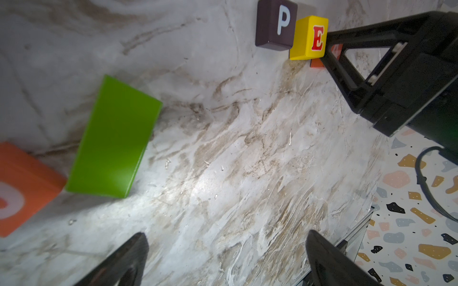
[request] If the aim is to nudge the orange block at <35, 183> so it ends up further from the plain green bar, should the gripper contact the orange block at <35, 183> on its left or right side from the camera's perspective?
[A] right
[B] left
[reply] A
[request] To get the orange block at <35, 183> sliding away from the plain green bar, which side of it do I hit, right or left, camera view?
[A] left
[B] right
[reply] B
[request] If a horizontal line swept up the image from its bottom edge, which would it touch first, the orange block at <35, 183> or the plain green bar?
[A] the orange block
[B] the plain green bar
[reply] A
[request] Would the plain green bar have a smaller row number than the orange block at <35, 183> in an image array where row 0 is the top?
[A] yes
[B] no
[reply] A
